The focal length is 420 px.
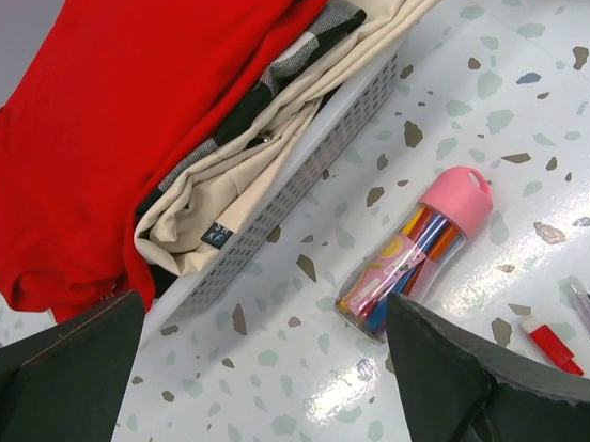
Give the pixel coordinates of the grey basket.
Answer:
[300, 175]

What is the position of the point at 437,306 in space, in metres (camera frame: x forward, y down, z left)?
(0.294, 0.061, -0.101)

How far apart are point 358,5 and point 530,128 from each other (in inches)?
6.07

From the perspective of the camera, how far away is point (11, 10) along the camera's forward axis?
376mm

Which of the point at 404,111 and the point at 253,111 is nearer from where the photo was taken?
the point at 253,111

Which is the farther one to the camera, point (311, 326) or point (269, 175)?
point (311, 326)

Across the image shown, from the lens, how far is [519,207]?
292 millimetres

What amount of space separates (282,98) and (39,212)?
0.223 m

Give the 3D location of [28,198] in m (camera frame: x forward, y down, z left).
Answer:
(0.328, -0.018, 0.215)

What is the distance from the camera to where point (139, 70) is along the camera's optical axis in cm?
24.7

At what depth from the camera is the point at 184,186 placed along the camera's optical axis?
226mm

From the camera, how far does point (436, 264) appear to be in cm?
27.3

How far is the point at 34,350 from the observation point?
0.087 m

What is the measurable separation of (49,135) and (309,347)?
252mm

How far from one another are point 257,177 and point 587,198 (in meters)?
0.219

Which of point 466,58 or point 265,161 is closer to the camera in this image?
point 265,161

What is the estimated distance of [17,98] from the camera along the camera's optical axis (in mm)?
347

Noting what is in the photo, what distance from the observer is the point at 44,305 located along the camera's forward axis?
27.8cm
